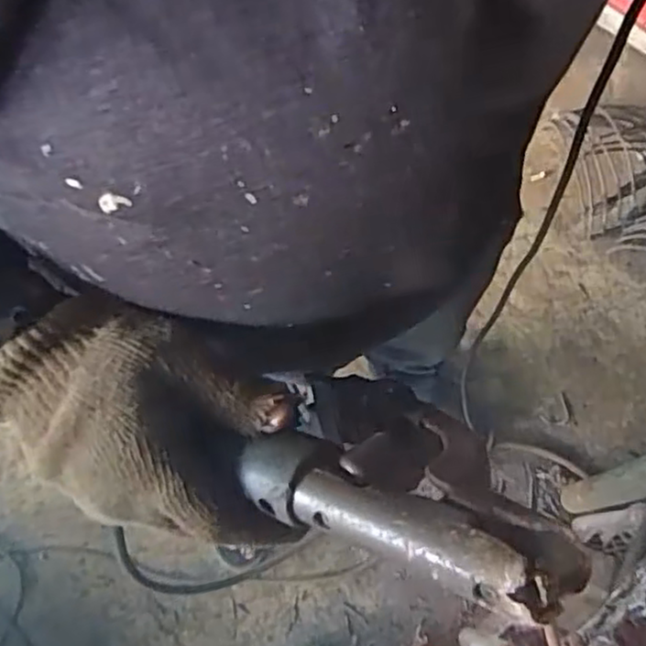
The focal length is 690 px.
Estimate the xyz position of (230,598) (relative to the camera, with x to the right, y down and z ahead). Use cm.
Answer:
(-15.1, 45.1, 110.8)

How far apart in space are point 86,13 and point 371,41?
0.267 ft

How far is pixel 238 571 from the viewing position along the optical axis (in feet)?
3.62

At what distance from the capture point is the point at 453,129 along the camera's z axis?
0.25 metres

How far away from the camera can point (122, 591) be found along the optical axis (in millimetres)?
1141

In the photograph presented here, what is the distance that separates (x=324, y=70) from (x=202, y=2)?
0.128ft

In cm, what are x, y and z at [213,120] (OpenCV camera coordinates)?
(-3.3, -6.2, 22.2)

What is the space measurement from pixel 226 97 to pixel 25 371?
152mm

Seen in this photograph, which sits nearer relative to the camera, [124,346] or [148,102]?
[148,102]

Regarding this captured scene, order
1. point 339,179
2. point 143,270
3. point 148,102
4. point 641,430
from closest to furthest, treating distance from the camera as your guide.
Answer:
point 148,102
point 339,179
point 143,270
point 641,430

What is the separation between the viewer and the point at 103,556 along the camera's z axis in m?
1.16

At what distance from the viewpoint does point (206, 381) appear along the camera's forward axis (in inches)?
11.44

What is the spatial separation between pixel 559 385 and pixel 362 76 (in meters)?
1.06

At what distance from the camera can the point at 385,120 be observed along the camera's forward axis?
23.4 centimetres

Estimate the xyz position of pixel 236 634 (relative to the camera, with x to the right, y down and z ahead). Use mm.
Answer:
(-139, 501, 1086)

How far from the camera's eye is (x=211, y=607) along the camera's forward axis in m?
1.11

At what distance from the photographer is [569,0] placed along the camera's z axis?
0.25 meters

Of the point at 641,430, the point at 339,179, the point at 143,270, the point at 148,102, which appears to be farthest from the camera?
the point at 641,430

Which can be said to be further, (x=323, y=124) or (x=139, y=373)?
(x=139, y=373)

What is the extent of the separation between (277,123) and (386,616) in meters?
1.01

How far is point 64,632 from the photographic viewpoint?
1112 millimetres

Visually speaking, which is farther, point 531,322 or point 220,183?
point 531,322

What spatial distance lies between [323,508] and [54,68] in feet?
0.56
